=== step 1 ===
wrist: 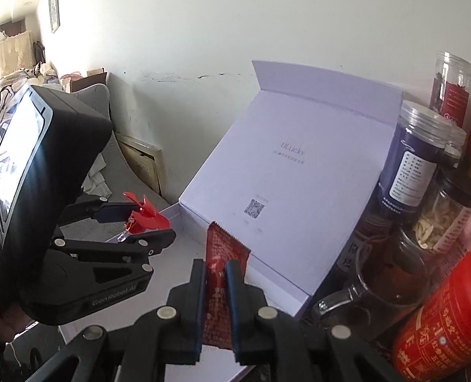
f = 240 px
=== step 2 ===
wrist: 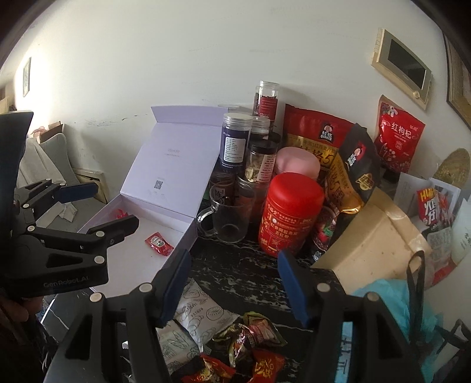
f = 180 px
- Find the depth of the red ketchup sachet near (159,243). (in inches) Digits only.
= 13.3
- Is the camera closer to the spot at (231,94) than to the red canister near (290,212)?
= No.
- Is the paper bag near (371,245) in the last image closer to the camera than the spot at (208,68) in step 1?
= Yes.
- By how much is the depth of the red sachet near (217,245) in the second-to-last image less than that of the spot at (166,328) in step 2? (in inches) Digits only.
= 2.7
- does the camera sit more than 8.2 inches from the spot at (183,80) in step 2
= Yes.
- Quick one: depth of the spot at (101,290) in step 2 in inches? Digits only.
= 9.5
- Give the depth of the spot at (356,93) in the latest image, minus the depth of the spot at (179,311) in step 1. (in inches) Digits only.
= 10.1
